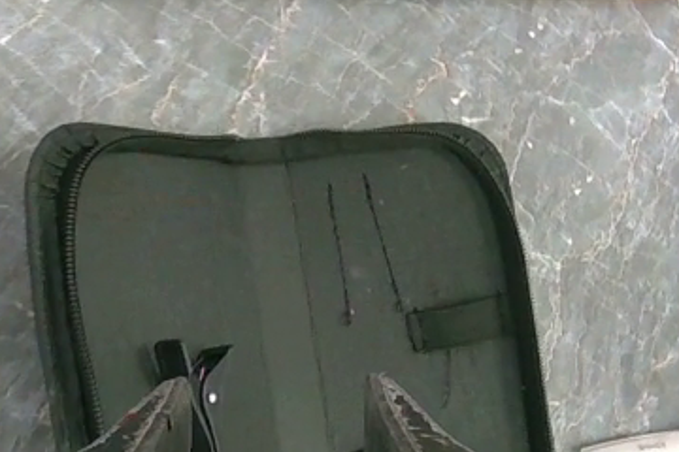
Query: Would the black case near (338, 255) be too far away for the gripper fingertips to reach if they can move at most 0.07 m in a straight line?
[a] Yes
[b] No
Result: a
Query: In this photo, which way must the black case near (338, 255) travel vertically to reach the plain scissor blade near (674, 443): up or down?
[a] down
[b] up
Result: a
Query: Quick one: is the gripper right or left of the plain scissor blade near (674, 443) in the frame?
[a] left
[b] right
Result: a
